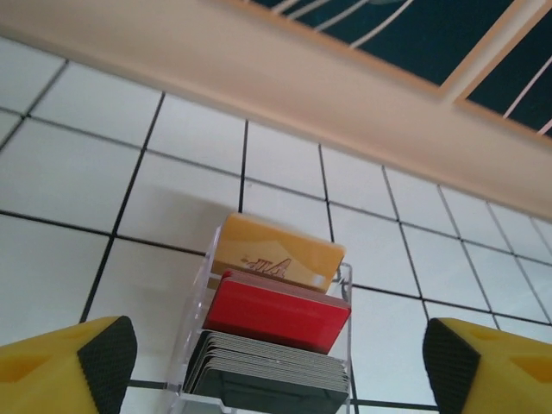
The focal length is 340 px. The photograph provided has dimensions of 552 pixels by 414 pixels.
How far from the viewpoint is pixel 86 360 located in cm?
7.2

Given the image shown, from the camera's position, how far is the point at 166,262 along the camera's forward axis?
0.27m

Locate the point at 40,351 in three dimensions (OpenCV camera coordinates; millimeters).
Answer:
(-49, 30, 71)

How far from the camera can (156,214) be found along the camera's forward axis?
287 mm

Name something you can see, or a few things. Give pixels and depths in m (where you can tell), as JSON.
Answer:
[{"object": "tan-orange card", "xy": [276, 254], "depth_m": 0.229}, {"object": "red batch", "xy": [276, 312], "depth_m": 0.211}, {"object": "tray", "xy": [191, 321]}]

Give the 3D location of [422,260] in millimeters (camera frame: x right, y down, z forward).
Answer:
(168, 59, 387)

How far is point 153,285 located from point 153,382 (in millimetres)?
66

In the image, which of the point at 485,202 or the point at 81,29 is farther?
the point at 485,202

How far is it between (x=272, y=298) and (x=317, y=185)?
21.1 centimetres

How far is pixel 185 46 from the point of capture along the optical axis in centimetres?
38.7

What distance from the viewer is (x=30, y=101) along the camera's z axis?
1.006 ft

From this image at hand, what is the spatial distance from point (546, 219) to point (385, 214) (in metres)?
0.38

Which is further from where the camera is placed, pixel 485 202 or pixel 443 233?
pixel 485 202

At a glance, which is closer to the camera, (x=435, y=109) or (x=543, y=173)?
(x=435, y=109)

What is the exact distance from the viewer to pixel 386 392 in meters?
0.27

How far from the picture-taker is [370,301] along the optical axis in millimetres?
322

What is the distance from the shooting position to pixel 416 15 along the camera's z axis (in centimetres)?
36.9
